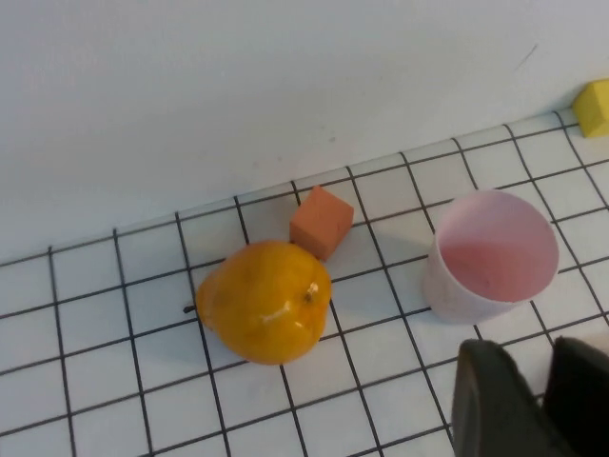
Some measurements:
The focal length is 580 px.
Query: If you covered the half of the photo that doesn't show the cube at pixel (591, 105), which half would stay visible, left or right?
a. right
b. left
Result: a
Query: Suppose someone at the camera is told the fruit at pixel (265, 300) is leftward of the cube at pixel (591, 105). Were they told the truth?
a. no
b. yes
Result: b
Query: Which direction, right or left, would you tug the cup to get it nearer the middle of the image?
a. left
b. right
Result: a
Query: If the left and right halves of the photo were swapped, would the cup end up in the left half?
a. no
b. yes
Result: b
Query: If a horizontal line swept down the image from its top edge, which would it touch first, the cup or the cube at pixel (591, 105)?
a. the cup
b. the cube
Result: b
